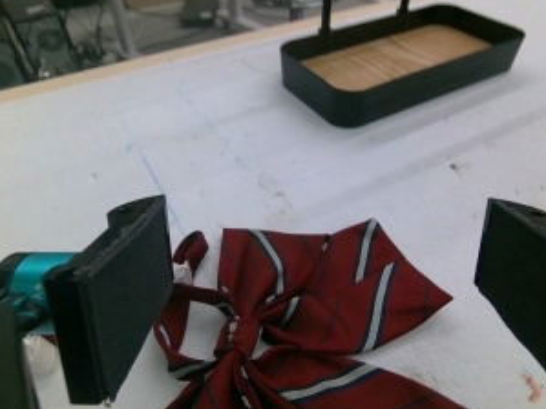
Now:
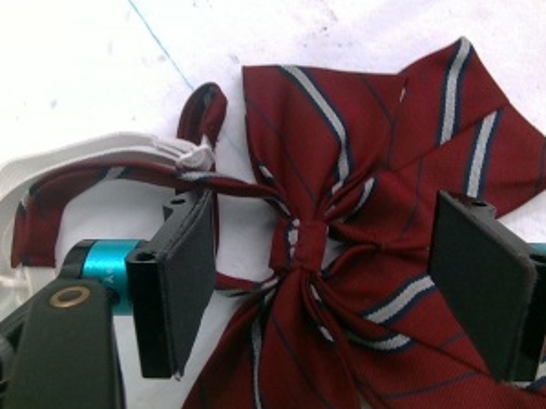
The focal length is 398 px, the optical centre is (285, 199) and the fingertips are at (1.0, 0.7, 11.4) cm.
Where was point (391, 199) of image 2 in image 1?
[313, 316]
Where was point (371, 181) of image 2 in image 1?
[297, 299]
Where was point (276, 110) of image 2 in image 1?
[239, 254]
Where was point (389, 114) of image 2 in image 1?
[313, 257]
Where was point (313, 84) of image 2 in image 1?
[267, 240]
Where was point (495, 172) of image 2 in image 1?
[393, 301]
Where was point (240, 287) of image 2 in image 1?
[188, 365]
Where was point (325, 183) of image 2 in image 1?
[263, 296]
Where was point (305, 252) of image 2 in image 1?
[240, 338]
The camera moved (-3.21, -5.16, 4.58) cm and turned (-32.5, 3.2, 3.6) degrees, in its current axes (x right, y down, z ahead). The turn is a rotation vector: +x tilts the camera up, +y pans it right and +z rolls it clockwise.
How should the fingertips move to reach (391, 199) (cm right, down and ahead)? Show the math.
Match in image 1: (313, 316)
Lens distortion: small
Without the rotation = (313, 316) rotated by (32.5, -3.2, -3.6) degrees = (290, 83)
Disparity in y = 83 − 199 = -116 px
Pixels from centre = 83 − 199 = -116 px
Depth = (focal length × move down − pixels from centre × move ahead) / disparity = (398 × (-5.16) − (-116) × 4.58) / (-116) = (-2053.68 − (-531.28)) / (-116) = -1522.4 / (-116) = 13.1 cm
Right of the camera = (x − centre x) × depth / focal length = (391 − 285) × 13.1 / 398 = 3.5 cm
Down from the camera = (y − centre y) × depth / focal length = (199 − 199) × 13.1 / 398 = 0.0 cm
From the fingertips = (right, down, depth) − fingertips = (3.5, 0.0, 13.1) − (1.0, 0.7, 11.4) = (2.5, -0.7, 1.7) cm
If I closed now, would that point be between the fingertips? no
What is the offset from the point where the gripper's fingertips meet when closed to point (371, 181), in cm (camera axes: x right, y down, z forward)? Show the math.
Match in image 1: (297, 299)
Lens distortion: small
Without the rotation = (297, 299) rotated by (32.5, -3.2, -3.6) degrees = (273, 66)
Disparity in y = 66 − 181 = -115 px
Pixels from centre = 66 − 199 = -133 px
Depth = (focal length × move down − pixels from centre × move ahead) / disparity = (398 × (-5.16) − (-133) × 4.58) / (-115) = (-2053.68 − (-609.14)) / (-115) = -1444.54 / (-115) = 12.6 cm
Right of the camera = (x − centre x) × depth / focal length = (371 − 285) × 12.6 / 398 = 2.7 cm
Down from the camera = (y − centre y) × depth / focal length = (181 − 199) × 12.6 / 398 = -0.6 cm
From the fingertips = (right, down, depth) − fingertips = (2.7, -0.6, 12.6) − (1.0, 0.7, 11.4) = (1.7, -1.3, 1.2) cm
If I closed now, would that point be between the fingertips? maybe
